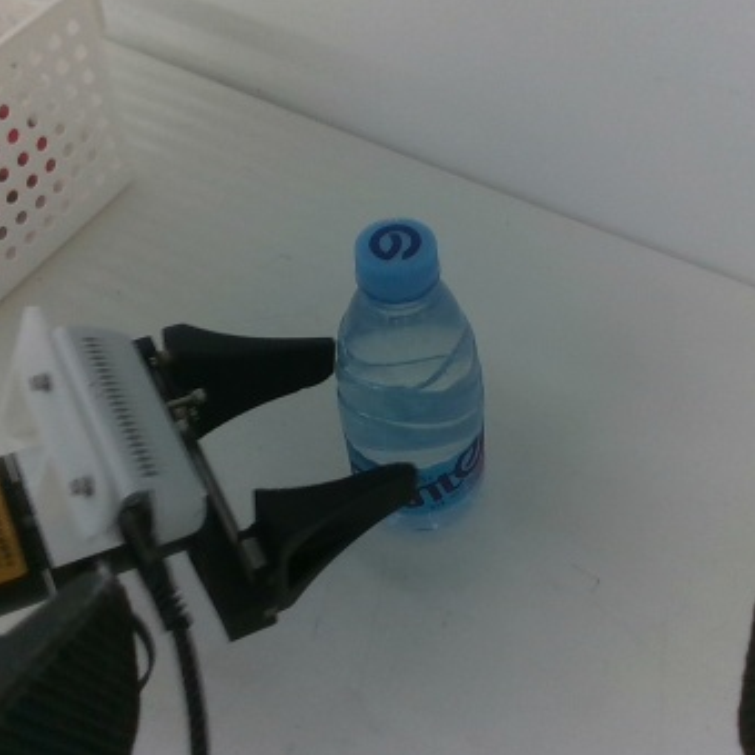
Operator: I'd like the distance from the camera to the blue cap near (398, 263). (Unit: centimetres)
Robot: 36.4 centimetres
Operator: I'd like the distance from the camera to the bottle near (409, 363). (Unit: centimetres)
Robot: 39.4 centimetres
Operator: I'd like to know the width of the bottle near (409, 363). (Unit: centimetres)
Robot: 5.9 centimetres
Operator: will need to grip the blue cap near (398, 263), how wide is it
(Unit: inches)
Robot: 1.2 inches
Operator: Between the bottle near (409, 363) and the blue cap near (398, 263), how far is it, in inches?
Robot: 1.8 inches
